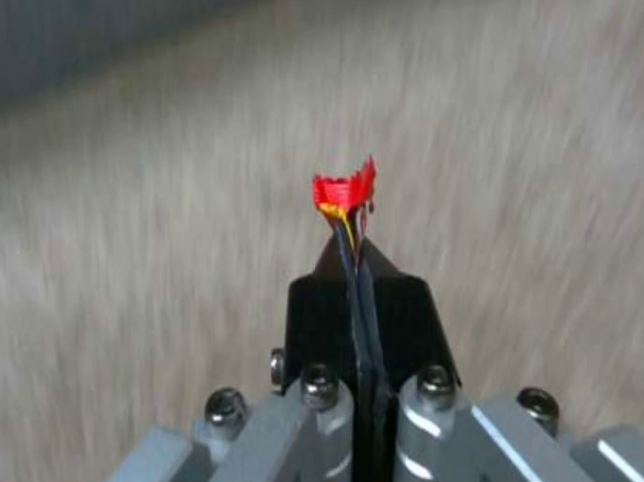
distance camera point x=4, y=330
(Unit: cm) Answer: Measured from the camera, point x=4, y=330 is 21.4 centimeters away.
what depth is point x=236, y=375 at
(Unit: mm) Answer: Looking through the camera, point x=236, y=375 is about 187 millimeters away.
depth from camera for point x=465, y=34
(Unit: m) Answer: Point x=465, y=34 appears at a camera distance of 0.305 meters.
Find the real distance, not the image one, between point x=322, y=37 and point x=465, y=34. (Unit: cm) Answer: Point x=322, y=37 and point x=465, y=34 are 9.5 centimeters apart.
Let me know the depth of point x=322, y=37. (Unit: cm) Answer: From the lens, point x=322, y=37 is about 32.3 centimeters away.
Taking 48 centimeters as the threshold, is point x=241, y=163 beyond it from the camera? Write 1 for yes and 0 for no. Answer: 0
